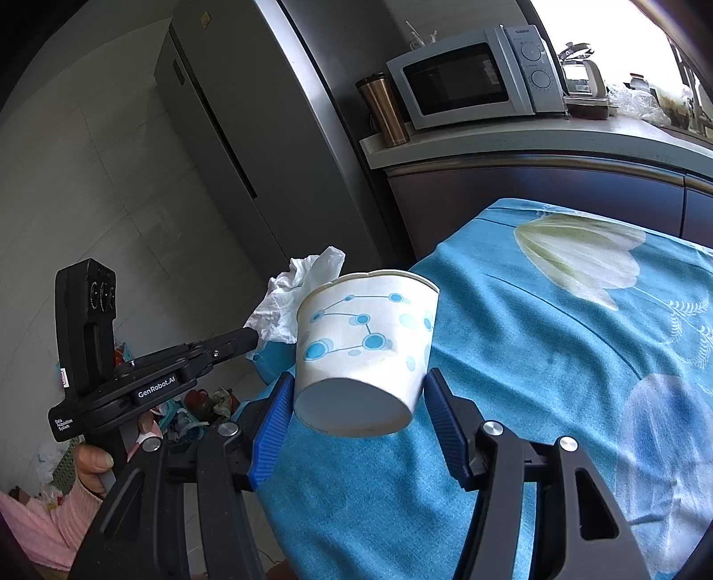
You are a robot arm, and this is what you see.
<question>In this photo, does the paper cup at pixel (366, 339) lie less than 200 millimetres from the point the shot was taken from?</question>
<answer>yep</answer>
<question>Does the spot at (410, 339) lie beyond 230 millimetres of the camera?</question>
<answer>nope</answer>
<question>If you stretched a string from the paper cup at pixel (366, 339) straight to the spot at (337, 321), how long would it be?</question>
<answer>Somewhere around 19 millimetres.</answer>
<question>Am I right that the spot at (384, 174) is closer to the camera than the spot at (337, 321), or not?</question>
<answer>nope</answer>
